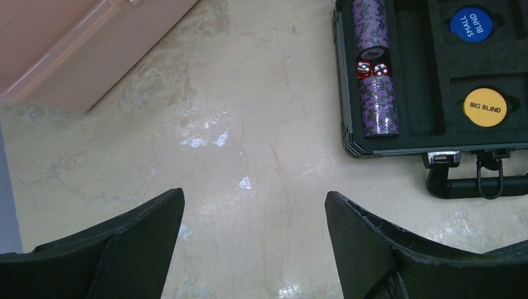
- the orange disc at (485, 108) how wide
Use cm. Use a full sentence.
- To grasp the orange disc at (485, 108), the gripper must open about 4.9 centimetres.
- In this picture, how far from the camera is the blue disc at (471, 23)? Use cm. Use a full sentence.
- The z-distance from the camera to the blue disc at (471, 23) is 33.5 centimetres.
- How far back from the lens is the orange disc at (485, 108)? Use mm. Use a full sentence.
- The estimated depth of the orange disc at (485, 108) from the camera is 320 millimetres.
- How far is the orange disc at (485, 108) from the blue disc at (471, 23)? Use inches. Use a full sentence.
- The estimated distance from the blue disc at (471, 23) to the orange disc at (485, 108) is 4.3 inches.
